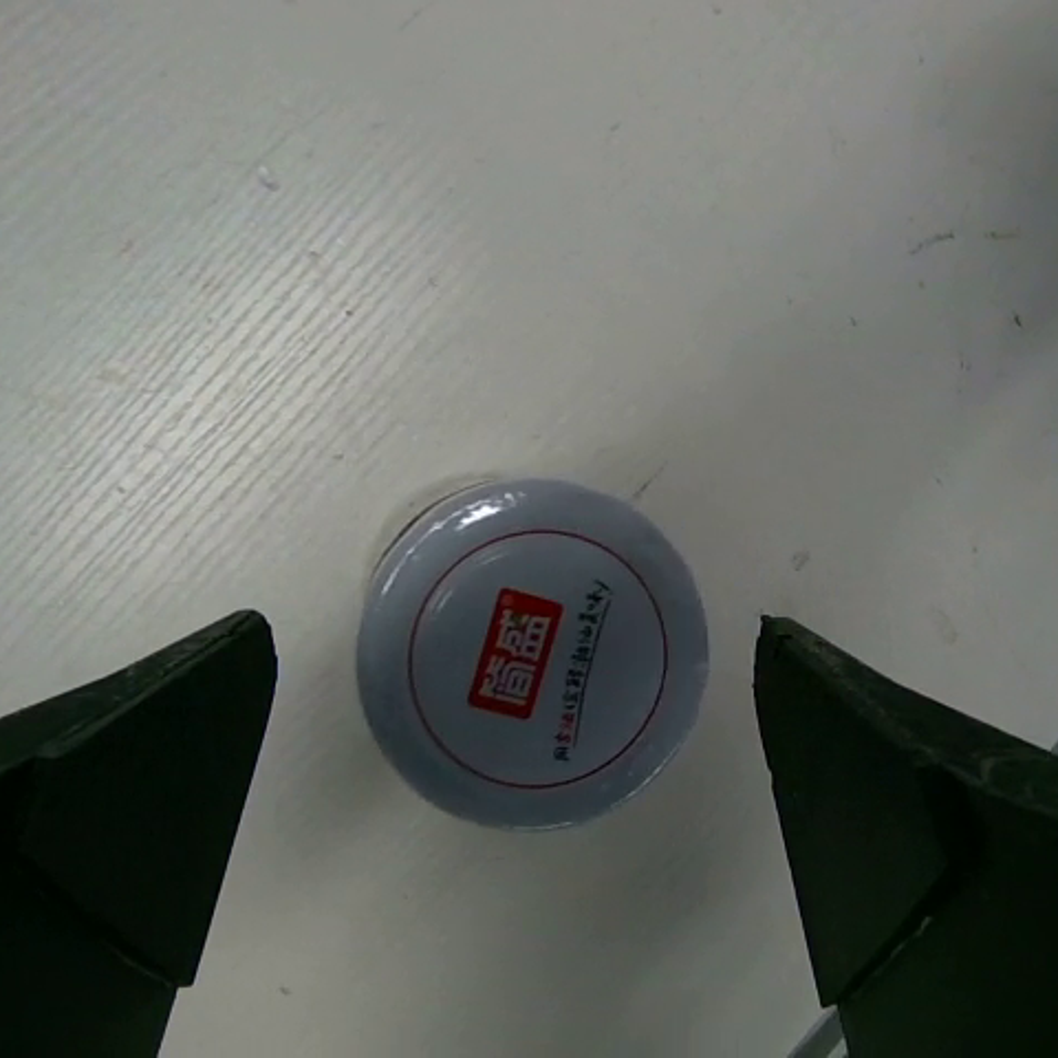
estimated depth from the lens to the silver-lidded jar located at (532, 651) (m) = 0.14
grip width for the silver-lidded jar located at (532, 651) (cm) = 6
